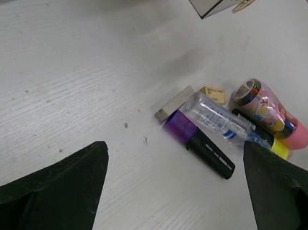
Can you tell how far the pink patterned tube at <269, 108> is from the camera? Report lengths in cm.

It's roughly 36.5 centimeters from the lens.

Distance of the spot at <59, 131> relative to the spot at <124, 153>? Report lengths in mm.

Roughly 66 millimeters in a straight line.

